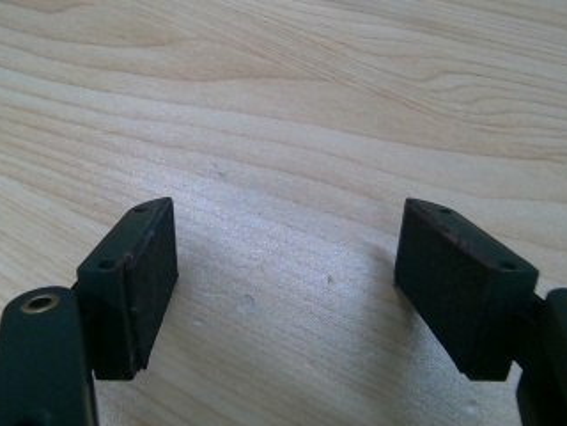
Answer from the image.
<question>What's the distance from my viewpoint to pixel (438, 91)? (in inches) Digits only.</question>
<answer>6.0</answer>
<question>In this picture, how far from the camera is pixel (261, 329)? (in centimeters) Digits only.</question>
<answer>10.7</answer>
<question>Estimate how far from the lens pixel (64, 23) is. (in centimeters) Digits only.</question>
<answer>16.0</answer>
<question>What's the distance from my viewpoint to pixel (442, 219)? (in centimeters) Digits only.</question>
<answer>8.4</answer>
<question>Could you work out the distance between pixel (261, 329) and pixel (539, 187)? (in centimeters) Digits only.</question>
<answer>10.5</answer>
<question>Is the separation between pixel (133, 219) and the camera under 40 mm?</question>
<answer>No.</answer>
